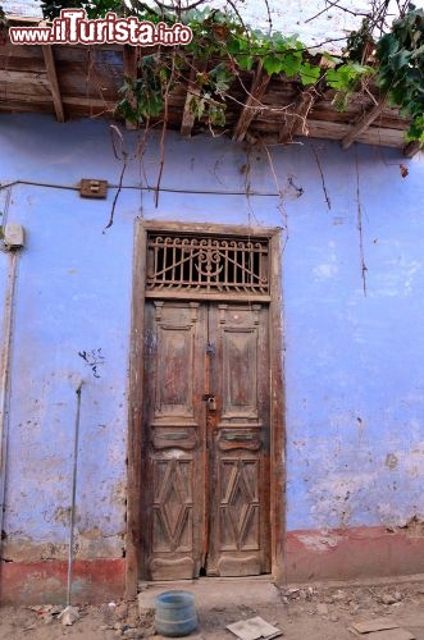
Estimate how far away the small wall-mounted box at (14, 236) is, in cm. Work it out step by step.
Edges: (14, 222), (14, 250)
Physical span ≈ 20.6 cm
Apparent span = 250 − 222 = 28 px
Focal length ≈ 530 px
Distance from the camera = focal length × physical span / apparent span = 530 × 20.6 / 28 = 389.9 cm
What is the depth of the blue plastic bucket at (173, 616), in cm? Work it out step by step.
Edges: (176, 590), (176, 637)
Physical span ≈ 29.5 cm
Apparent span = 637 − 590 = 47 px
Distance from the camera = focal length × physical span / apparent span = 530 × 29.5 / 47 = 332.7 cm
